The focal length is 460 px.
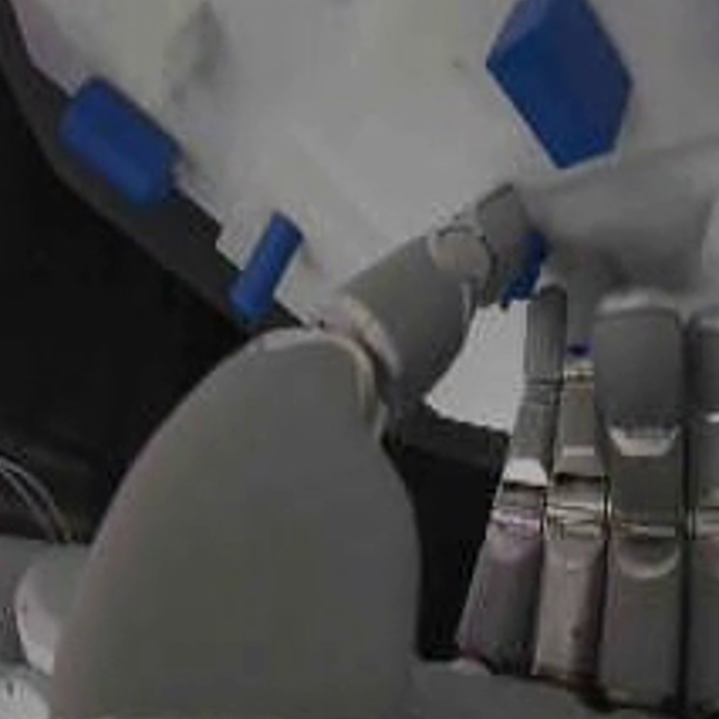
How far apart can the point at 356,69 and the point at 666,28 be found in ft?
0.265

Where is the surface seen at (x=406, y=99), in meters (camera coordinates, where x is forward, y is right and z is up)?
(0.110, 0.010, 0.052)

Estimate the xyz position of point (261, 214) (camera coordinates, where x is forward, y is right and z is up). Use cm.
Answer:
(20.8, -4.5, 5.3)

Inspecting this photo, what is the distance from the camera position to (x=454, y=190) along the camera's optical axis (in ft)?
0.420

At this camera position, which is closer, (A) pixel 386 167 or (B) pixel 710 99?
(B) pixel 710 99

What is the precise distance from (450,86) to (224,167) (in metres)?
0.148

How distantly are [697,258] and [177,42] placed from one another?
0.506 feet

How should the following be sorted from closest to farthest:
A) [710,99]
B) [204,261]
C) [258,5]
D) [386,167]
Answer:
[710,99]
[258,5]
[386,167]
[204,261]

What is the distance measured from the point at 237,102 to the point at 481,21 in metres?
0.113

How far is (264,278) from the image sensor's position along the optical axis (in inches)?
7.23

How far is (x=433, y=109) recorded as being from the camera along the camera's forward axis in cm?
10.7

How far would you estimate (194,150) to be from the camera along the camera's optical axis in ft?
0.722

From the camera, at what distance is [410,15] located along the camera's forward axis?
0.088 meters

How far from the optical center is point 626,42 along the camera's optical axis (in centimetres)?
6.2

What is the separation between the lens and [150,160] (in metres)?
0.215

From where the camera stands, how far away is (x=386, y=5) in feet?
0.312

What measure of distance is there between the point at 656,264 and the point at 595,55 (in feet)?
0.208

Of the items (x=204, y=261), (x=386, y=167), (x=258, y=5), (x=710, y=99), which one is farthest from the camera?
(x=204, y=261)

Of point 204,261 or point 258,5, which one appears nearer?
point 258,5

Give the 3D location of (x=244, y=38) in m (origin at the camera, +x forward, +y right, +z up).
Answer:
(0.133, -0.038, 0.080)

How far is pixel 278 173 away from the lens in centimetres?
17.0

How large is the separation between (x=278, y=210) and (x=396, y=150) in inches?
2.83
